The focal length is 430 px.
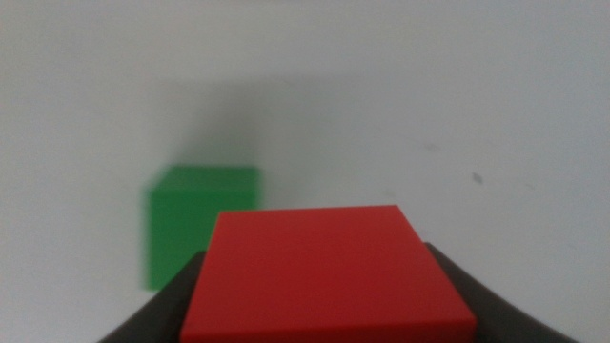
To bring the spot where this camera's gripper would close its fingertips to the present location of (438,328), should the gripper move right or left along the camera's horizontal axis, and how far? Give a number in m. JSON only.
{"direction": "right", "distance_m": 0.021}

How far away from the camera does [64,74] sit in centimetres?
21.5

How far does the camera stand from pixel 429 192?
253mm

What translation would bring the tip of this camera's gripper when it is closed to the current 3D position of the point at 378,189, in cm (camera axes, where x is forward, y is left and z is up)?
(13.0, -3.9, 2.1)

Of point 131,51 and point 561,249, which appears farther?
point 561,249

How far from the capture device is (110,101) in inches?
8.70

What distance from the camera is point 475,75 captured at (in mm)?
242

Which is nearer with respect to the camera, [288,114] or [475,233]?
[288,114]

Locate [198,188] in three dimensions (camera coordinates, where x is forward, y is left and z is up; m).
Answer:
(0.197, 0.048, -0.008)

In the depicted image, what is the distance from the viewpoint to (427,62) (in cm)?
23.7

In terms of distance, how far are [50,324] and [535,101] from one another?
30.1 cm

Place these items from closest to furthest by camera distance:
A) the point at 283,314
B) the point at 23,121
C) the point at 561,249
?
the point at 283,314
the point at 23,121
the point at 561,249

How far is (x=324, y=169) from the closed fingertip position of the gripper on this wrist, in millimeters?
129

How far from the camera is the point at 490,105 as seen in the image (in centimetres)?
24.7

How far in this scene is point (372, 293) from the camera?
0.268 feet

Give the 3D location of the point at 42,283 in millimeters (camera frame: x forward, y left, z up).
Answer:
(236, 143, -61)

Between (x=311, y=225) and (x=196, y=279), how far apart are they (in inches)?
1.16

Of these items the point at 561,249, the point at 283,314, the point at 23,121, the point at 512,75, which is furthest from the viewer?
the point at 561,249

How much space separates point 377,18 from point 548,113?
11.6 centimetres

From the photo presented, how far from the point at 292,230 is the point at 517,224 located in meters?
0.209

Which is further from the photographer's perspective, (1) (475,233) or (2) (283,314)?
(1) (475,233)

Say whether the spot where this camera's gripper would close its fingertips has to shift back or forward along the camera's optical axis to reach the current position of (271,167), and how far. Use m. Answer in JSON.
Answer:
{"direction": "forward", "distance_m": 0.120}

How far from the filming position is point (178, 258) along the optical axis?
19.3cm

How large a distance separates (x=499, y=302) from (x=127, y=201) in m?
0.199

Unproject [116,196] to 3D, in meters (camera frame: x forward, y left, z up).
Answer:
(0.232, 0.100, -0.014)

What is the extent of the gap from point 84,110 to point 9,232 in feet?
0.252

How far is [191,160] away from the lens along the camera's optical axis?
0.762 feet
